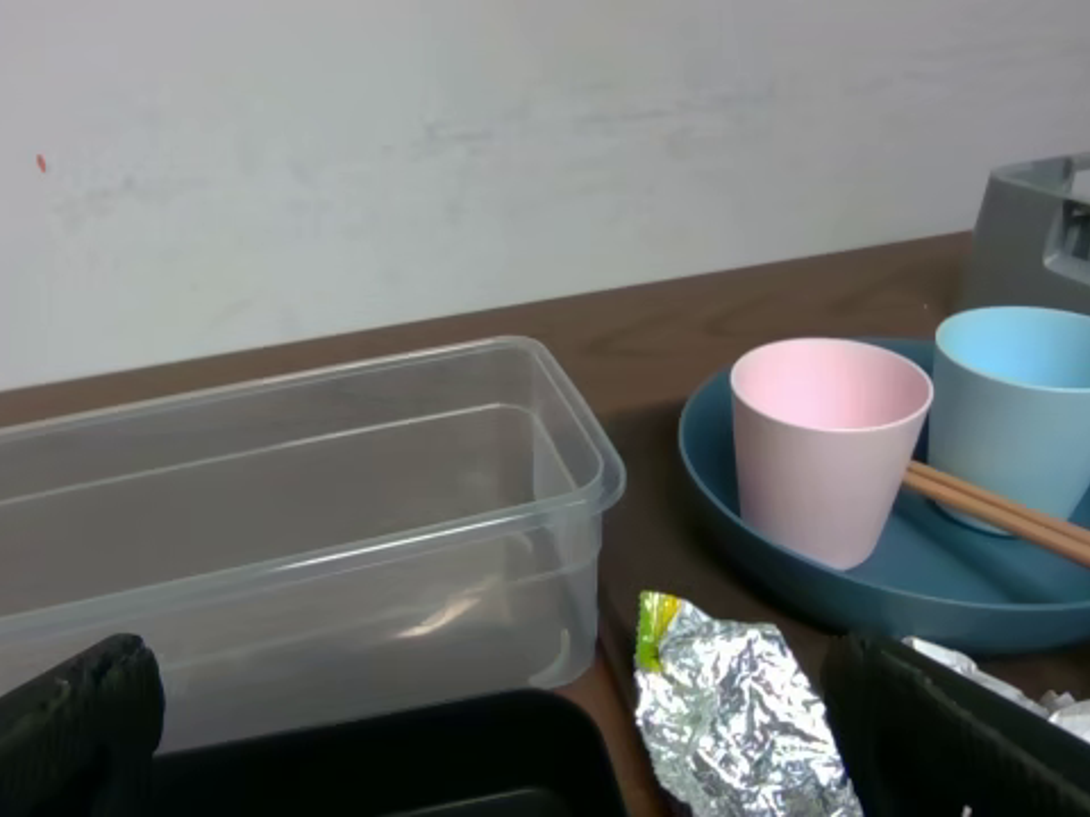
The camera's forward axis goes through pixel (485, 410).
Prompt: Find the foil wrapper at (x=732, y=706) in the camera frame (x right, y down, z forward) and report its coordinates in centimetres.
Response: 8.0, 9.8, 24.1

